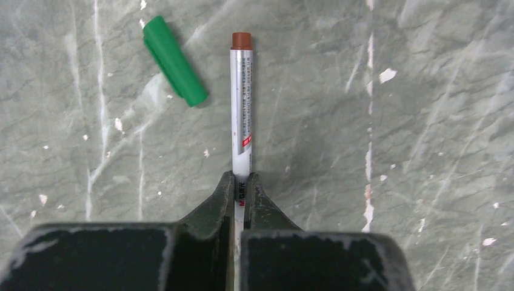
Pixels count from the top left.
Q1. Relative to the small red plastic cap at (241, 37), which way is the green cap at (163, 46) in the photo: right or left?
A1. Left

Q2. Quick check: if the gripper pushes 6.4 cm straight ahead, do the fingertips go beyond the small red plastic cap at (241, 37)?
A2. Yes

